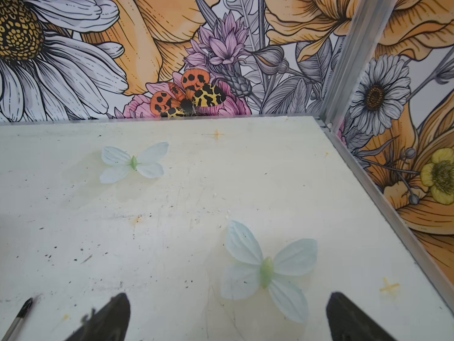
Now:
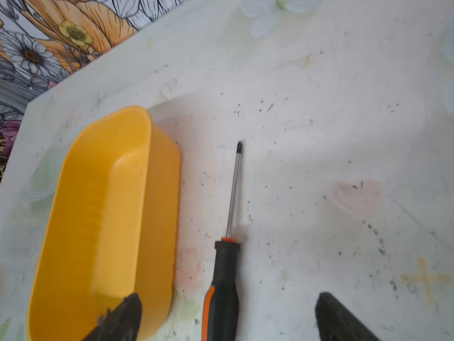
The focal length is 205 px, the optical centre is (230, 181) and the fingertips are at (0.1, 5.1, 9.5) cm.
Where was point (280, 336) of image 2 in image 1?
out of view
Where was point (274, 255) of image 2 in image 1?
out of view
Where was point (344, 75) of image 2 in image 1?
[161, 242]
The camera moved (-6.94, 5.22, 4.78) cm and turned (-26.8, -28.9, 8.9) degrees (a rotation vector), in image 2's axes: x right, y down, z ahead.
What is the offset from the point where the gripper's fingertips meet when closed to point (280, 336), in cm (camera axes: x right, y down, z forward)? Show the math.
In image 1: out of view, so can't triangulate
Depth ≈ 17.2 cm
Right of the camera ≈ 4.2 cm
Down from the camera ≈ 12.2 cm
From the fingertips = (right, down, depth) - fingertips = (4.2, 12.2, 17.2) - (0.1, 5.1, 9.5) = (4.1, 7.1, 7.7) cm
Between the fingers? no
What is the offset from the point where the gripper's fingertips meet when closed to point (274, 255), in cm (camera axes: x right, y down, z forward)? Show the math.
In image 1: out of view, so can't triangulate
Depth ≈ 18.9 cm
Right of the camera ≈ 4.0 cm
Down from the camera ≈ 6.4 cm
From the fingertips = (right, down, depth) - fingertips = (4.0, 6.4, 18.9) - (0.1, 5.1, 9.5) = (3.9, 1.3, 9.4) cm
Between the fingers? no
